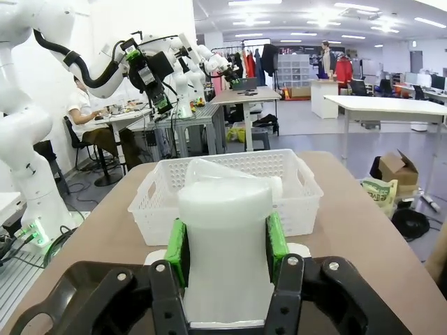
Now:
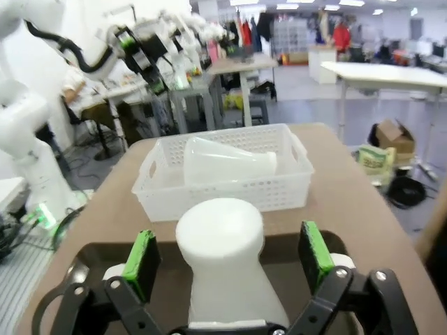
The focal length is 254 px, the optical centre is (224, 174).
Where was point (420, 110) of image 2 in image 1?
[421, 142]
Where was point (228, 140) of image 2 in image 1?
[231, 165]
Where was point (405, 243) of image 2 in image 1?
[418, 267]
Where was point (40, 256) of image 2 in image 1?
[30, 273]
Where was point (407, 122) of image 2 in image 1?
[409, 154]
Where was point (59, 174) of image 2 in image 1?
[56, 191]
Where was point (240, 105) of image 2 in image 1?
[242, 137]
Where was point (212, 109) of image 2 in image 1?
[215, 140]
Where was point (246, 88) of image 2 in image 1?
[249, 120]
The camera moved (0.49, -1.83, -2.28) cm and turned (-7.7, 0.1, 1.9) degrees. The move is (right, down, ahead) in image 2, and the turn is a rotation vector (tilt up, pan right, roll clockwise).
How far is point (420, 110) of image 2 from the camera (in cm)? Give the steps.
Match in image 1: (421, 142)
Lens distortion: too large to triangulate
Depth ≈ 322.1 cm
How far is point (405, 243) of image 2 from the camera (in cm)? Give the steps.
Match in image 1: (418, 267)
Lens distortion: too large to triangulate
Depth ≈ 30.0 cm
